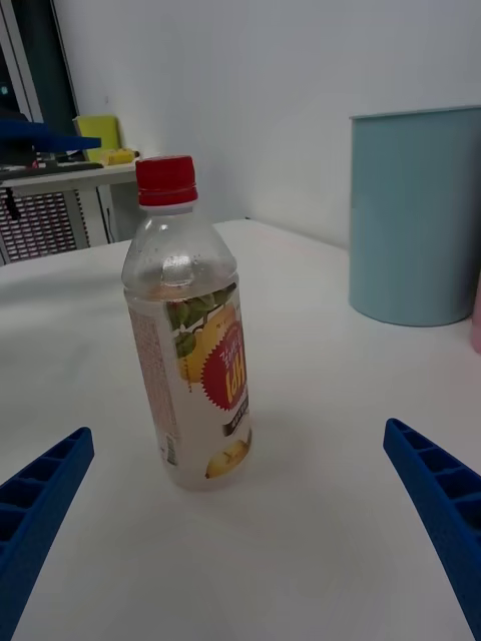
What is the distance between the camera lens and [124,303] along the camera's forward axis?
582mm

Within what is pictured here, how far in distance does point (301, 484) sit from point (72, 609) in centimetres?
15.0

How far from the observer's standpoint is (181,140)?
1335 millimetres

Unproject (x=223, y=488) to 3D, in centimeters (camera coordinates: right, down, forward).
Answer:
(-0.9, 11.3, 26.8)

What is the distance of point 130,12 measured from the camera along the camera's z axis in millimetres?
1443

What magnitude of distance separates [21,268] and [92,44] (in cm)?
190.4

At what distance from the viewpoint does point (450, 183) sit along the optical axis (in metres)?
0.377

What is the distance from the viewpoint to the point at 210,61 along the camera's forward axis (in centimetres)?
101.8

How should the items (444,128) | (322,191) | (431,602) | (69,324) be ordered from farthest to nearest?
1. (322,191)
2. (69,324)
3. (444,128)
4. (431,602)

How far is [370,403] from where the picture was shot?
336 mm

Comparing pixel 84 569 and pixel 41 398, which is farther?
pixel 41 398

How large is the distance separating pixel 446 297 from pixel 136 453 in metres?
0.359

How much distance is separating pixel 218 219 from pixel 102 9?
1.314 m

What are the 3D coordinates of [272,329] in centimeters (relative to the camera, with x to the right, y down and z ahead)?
(4.3, 0.7, 47.6)

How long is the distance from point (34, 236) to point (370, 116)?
2.832 meters

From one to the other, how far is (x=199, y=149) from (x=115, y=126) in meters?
1.130

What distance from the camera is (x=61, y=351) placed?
46.7 centimetres

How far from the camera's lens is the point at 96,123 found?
6.672ft

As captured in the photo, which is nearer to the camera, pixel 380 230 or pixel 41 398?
pixel 41 398

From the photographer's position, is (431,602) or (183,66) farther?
(183,66)

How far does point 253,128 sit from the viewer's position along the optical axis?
3.031 ft

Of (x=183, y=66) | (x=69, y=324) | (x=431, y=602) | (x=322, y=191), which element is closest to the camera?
(x=431, y=602)

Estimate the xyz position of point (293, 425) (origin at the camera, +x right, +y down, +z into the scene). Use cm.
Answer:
(4.6, 8.3, 32.0)
